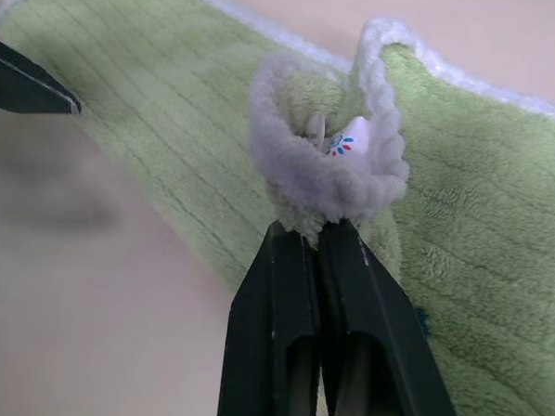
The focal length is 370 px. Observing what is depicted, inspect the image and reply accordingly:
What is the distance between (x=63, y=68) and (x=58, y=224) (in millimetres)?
87

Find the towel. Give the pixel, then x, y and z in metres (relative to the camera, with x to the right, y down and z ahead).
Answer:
(495, 287), at (0.055, 0.020, 0.093)

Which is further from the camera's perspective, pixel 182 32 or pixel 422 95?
pixel 182 32

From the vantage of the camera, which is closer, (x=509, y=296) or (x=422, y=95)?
(x=509, y=296)

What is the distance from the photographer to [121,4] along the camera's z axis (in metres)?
0.204

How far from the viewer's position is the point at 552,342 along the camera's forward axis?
8.5 cm

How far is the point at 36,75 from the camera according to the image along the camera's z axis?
0.126 m

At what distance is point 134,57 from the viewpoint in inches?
7.07

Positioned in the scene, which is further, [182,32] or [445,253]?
[182,32]

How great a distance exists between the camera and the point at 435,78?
0.450ft

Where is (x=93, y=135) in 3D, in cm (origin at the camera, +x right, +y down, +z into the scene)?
(-8.1, -3.2, 15.8)

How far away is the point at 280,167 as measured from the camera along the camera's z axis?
74 millimetres

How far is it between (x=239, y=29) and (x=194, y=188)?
0.100 metres

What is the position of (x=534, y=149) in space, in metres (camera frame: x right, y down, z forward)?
(0.083, -0.019, 0.120)

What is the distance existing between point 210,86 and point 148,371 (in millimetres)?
116

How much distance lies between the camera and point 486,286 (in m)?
0.093

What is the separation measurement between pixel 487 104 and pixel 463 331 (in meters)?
0.086

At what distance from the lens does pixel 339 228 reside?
2.77 inches
